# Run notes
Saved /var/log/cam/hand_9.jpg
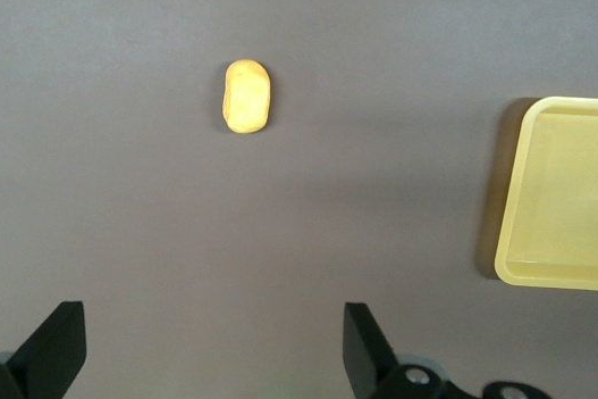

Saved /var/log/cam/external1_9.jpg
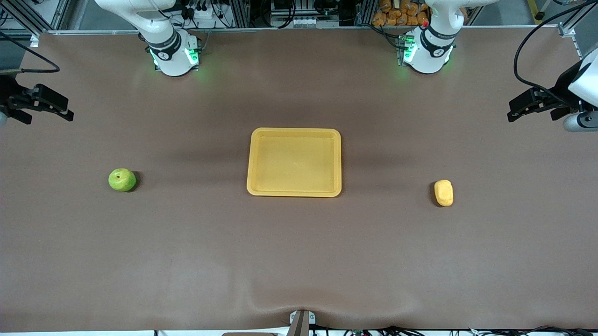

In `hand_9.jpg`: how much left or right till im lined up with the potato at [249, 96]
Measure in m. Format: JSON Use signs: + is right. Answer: {"right_m": 0.017}
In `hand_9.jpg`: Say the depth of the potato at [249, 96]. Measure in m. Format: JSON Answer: {"answer_m": 0.537}
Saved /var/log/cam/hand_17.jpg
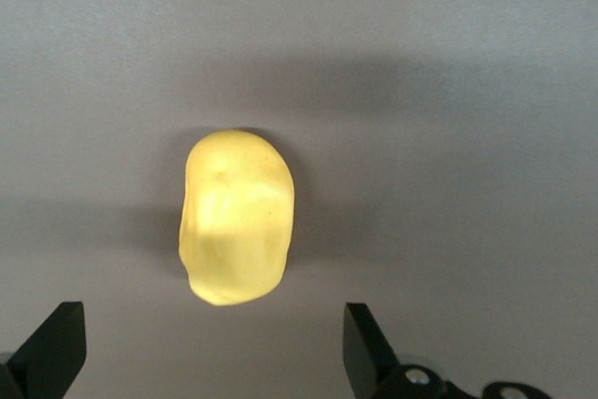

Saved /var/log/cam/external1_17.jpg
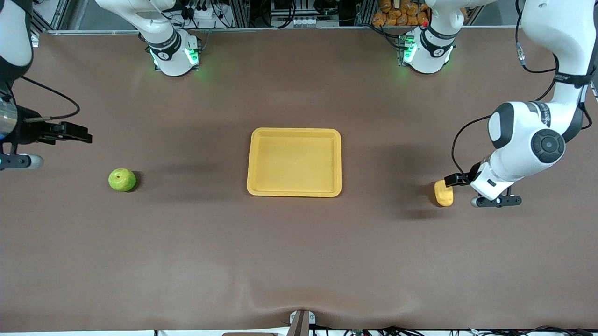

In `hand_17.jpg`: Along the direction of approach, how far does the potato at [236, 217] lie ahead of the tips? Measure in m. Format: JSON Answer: {"answer_m": 0.046}
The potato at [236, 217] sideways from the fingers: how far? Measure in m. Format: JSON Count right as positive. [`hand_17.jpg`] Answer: {"right_m": 0.007}
